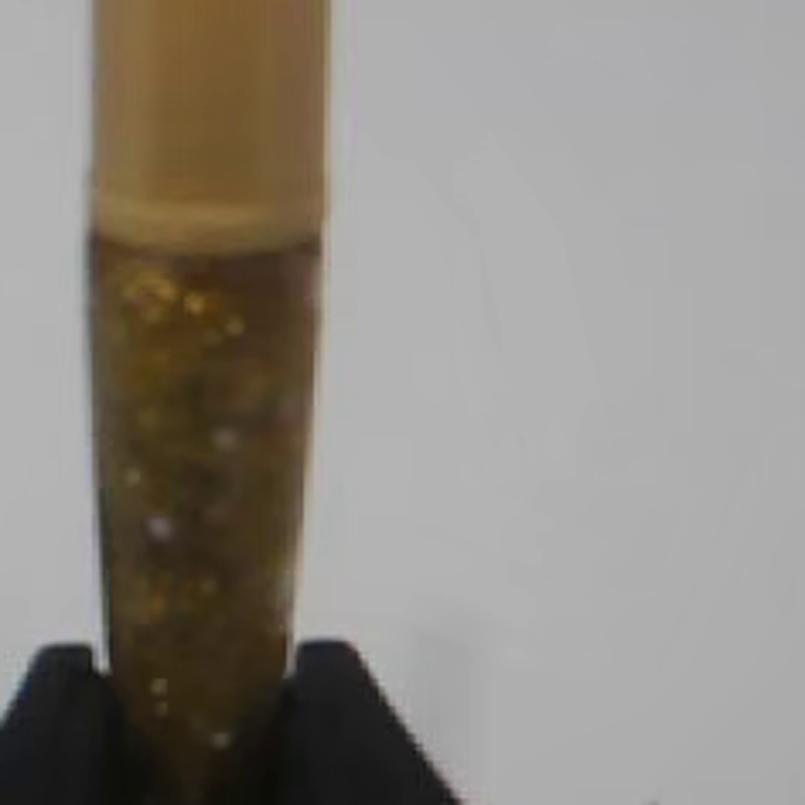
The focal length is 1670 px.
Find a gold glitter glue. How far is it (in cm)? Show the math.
Pixel: (213, 267)
Edges: (93, 411), (311, 417)
Span in pixels = sqrt((311 - 93)^2 + (417 - 411)^2) = 218 px
Actual span: about 1.3 cm
Distance from the camera = focal length * actual span / span in pixels = 1670 * 1.3 / 218 = 10.0 cm
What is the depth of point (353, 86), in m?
0.585
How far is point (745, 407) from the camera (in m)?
0.439
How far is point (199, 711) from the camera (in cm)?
10.6
